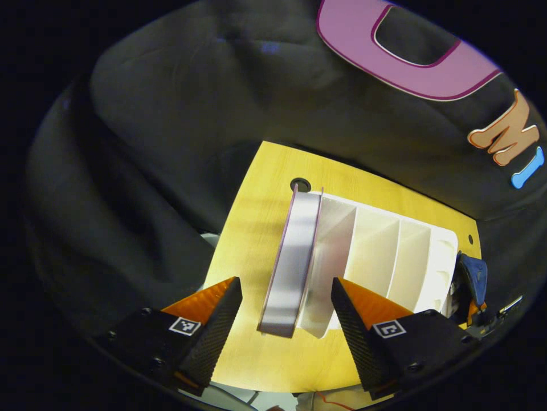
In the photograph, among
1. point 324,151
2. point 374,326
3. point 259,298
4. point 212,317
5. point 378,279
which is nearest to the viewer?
point 374,326

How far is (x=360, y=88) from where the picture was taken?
0.225 meters

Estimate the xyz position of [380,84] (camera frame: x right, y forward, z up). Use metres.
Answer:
(0.171, 0.201, 0.234)

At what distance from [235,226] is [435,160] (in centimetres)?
53.6

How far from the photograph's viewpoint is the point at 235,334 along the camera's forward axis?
275mm

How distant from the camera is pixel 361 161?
0.452m

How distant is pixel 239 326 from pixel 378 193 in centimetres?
54.5

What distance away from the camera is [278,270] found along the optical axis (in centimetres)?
15.2

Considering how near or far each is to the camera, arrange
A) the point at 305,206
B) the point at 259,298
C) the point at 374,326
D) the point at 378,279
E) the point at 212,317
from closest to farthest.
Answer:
the point at 374,326 → the point at 212,317 → the point at 305,206 → the point at 378,279 → the point at 259,298

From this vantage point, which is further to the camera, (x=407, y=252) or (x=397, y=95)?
(x=407, y=252)

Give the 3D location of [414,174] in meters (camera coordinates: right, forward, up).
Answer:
(0.422, 0.424, 0.109)

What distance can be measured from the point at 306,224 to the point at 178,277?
69.2 cm

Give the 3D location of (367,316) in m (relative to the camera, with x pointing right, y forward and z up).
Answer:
(0.051, 0.074, -0.071)

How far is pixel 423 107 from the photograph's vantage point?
7.81 inches

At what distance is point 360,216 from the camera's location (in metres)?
0.250

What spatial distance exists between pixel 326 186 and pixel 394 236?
0.265 metres

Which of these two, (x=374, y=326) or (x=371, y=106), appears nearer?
(x=374, y=326)

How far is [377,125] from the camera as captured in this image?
30.3 centimetres

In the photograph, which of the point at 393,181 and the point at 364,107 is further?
the point at 393,181

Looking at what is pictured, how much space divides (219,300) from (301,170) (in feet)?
1.452

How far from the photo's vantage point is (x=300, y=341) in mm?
281

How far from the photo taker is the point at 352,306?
0.289 feet

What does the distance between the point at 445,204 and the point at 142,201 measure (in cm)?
107.9
